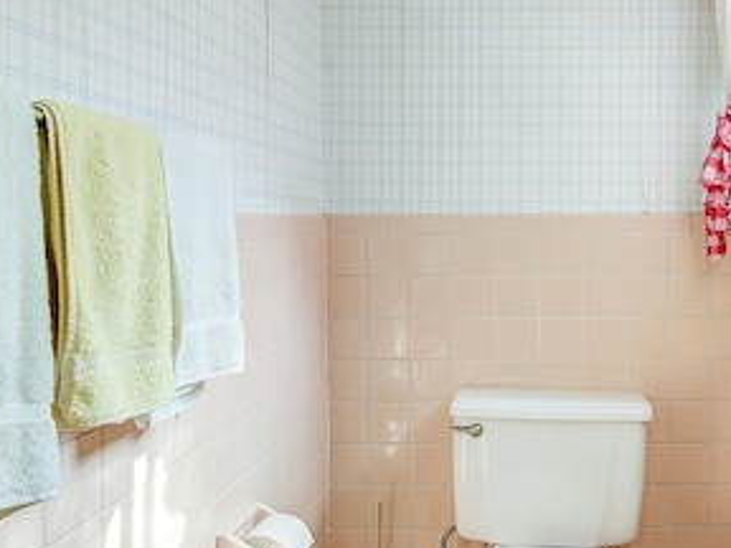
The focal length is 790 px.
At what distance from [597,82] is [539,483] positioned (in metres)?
1.09

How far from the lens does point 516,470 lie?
6.50 ft

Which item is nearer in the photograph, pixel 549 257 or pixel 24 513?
pixel 24 513

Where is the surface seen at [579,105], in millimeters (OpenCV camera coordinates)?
(595, -470, 2124)

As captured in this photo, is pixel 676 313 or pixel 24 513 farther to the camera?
pixel 676 313

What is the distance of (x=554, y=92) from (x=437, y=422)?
975 millimetres

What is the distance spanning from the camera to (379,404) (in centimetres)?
227

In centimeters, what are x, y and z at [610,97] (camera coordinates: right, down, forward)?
(68, -49, 210)

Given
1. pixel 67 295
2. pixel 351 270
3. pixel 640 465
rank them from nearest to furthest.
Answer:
pixel 67 295
pixel 640 465
pixel 351 270

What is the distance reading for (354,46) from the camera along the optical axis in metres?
2.26

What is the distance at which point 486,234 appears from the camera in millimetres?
2190

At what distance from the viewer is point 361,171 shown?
7.45ft

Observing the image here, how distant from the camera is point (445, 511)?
2232mm

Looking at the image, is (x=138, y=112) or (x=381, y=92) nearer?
(x=138, y=112)

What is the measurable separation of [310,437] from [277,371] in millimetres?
328

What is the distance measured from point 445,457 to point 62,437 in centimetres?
126

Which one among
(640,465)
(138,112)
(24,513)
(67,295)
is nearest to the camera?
(67,295)

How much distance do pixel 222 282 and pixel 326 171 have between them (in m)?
1.01

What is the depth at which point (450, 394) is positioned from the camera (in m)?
2.22

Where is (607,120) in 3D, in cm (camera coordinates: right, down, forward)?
(67, -43, 211)

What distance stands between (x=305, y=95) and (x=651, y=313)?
110 centimetres

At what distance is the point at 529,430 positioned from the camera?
197cm

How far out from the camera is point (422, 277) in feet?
7.32
